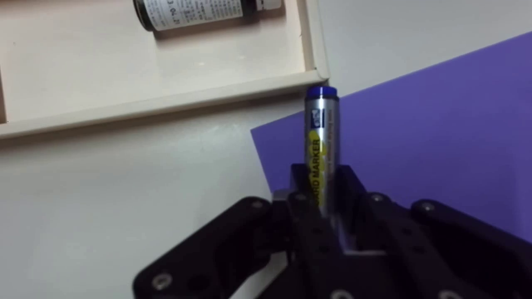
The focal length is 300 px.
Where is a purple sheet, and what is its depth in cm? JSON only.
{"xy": [437, 127], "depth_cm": 18.3}
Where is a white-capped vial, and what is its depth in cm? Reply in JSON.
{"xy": [165, 15], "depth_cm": 16.3}
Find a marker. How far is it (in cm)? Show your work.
Location: (322, 112)
Opposite edges: (305, 151), (338, 151)
Size in pixels = 338 - 305 = 33 px
Actual size ≈ 1.7 cm
Depth = focal length * actual size / size in pixels = 300 * 1.7 / 33 = 15.5 cm
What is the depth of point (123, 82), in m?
0.18
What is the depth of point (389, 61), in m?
0.18
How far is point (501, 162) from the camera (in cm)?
18.3
